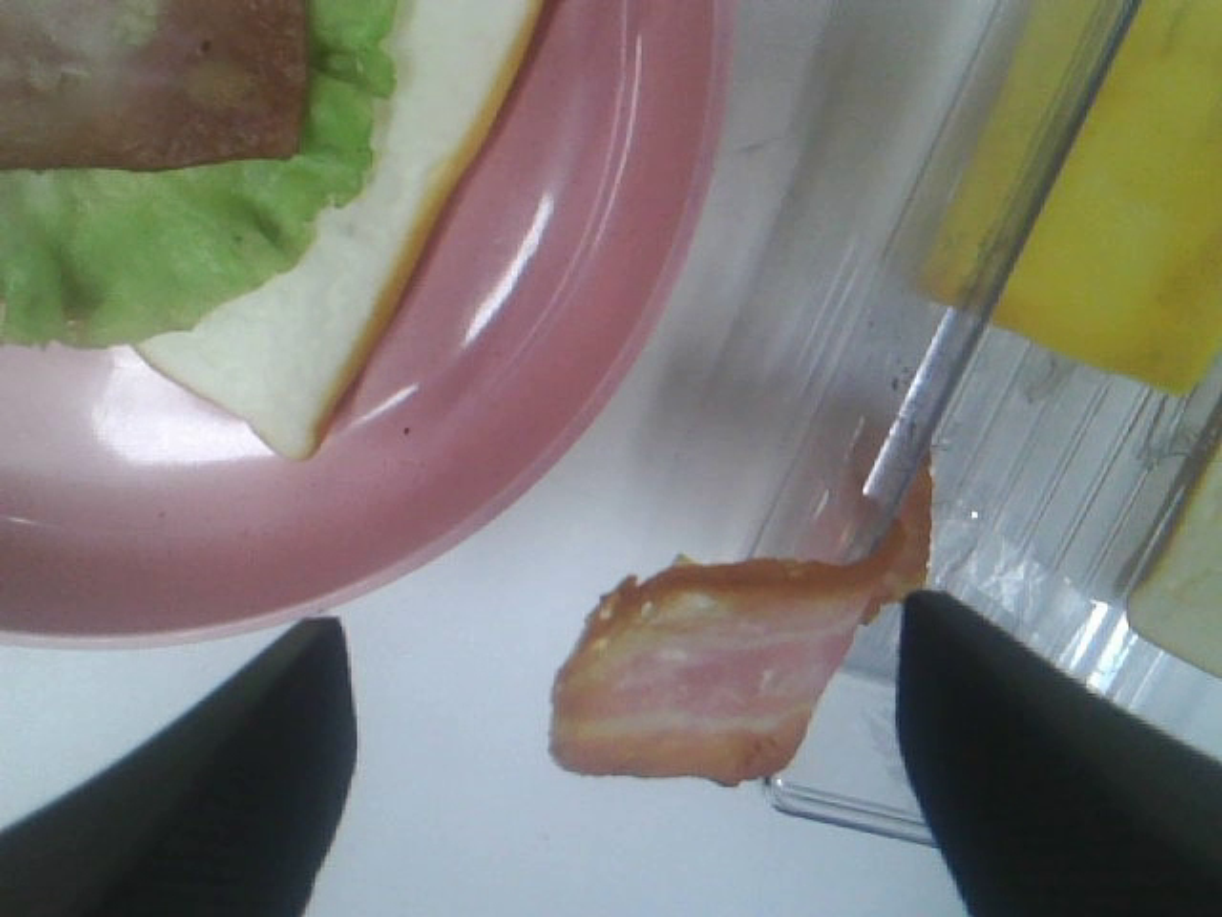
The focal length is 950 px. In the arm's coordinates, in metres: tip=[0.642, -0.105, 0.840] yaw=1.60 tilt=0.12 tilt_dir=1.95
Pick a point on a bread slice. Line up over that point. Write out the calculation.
Bread slice: at (277, 354)
Where the gripper would land: (591, 582)
Error right in the image ≈ -0.051 m
Error up in the image ≈ 0.026 m
Image right, in the arm's axes = (cos(yaw), sin(yaw)) = (cos(1.60), sin(1.60)) = (-0.029, 1.000)
Image up, in the arm's axes = (-sin(yaw), cos(yaw)) = (-1.000, -0.029)
Move = error right * image right + error up * image up = -0.051 * (-0.029, 1.000) + 0.026 * (-1.000, -0.029) = (-0.025, -0.052) m
Goal = tip + move = (0.642, -0.105) + (-0.025, -0.052) = (0.617, -0.157) m
Distance to move = sqrt((-0.025)^2 + (-0.052)^2) = 0.058 m
Lined up already (within 0.02 m)? 0.058 >= 0.02, so no
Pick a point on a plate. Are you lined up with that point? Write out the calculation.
Plate: at (155, 524)
Where the gripper would land: (591, 582)
Error right in the image ≈ -0.079 m
Error up in the image ≈ -0.012 m (measured parallel to the ground, though from here the point appears above the landing spot)
Image right, in the arm's axes = (cos(yaw), sin(yaw)) = (cos(1.60), sin(1.60)) = (-0.029, 1.000)
Image up, in the arm's axes = (-sin(yaw), cos(yaw)) = (-1.000, -0.029)
Move = error right * image right + error up * image up = -0.079 * (-0.029, 1.000) + (-0.012) * (-1.000, -0.029) = (0.014, -0.079) m
Goal = tip + move = (0.642, -0.105) + (0.014, -0.079) = (0.656, -0.184) m
Distance to move = sqrt(0.014^2 + (-0.079)^2) = 0.080 m
Lined up (within 0.02 m)? 0.080 >= 0.02, so no
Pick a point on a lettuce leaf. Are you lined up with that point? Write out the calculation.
Lettuce leaf: at (117, 256)
Where the gripper would land: (591, 582)
Error right in the image ≈ -0.074 m
Error up in the image ≈ 0.043 m
Image right, in the arm's axes = (cos(yaw), sin(yaw)) = (cos(1.60), sin(1.60)) = (-0.029, 1.000)
Image up, in the arm's axes = (-sin(yaw), cos(yaw)) = (-1.000, -0.029)
Move = error right * image right + error up * image up = -0.074 * (-0.029, 1.000) + 0.043 * (-1.000, -0.029) = (-0.041, -0.075) m
Goal = tip + move = (0.642, -0.105) + (-0.041, -0.075) = (0.601, -0.180) m
Distance to move = sqrt((-0.041)^2 + (-0.075)^2) = 0.085 m
Lined up (within 0.02 m)? 0.085 >= 0.02, so no
